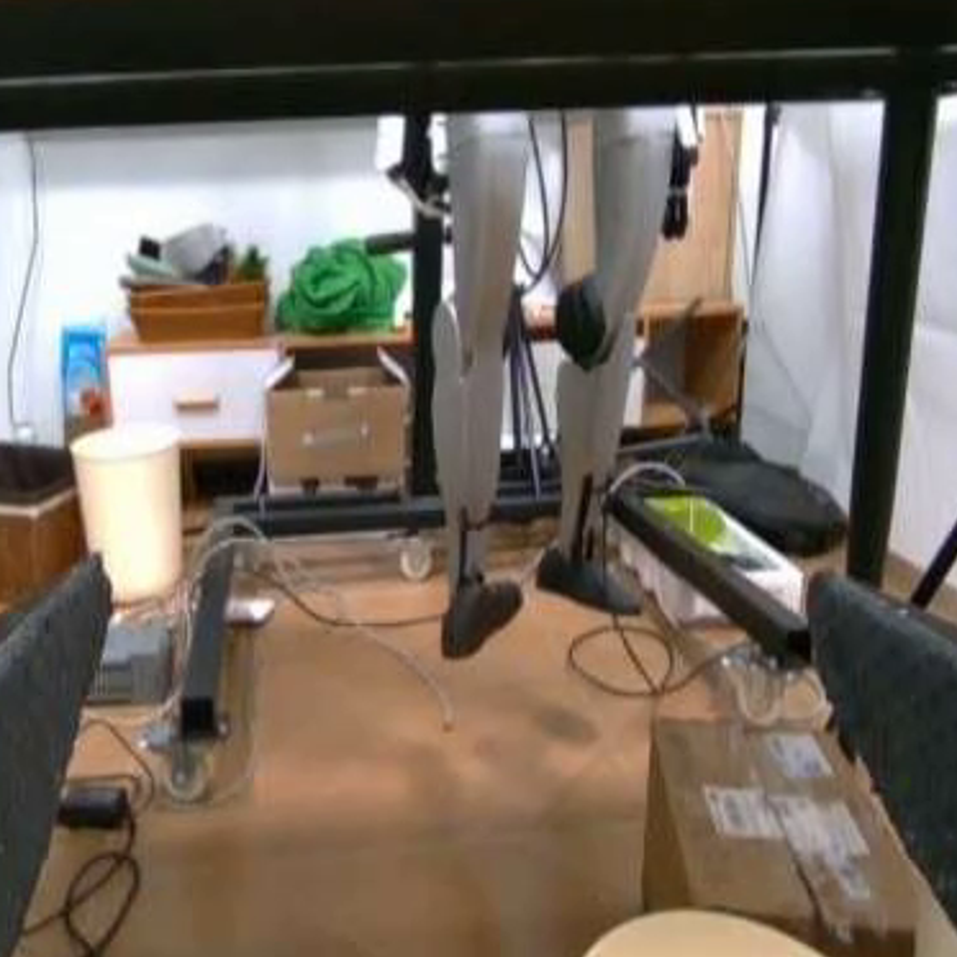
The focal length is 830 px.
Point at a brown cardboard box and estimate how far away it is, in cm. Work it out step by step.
Location: (334, 416)
Edges: (268, 425), (406, 425)
Size in the image = 406 − 268 = 138 px
Real size ≈ 35.3 cm
Depth = focal length × real size ÷ size in the image = 830 × 35.3 ÷ 138 = 212.3 cm
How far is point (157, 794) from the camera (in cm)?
130.1
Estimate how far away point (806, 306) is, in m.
2.123
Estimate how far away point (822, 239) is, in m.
2.038
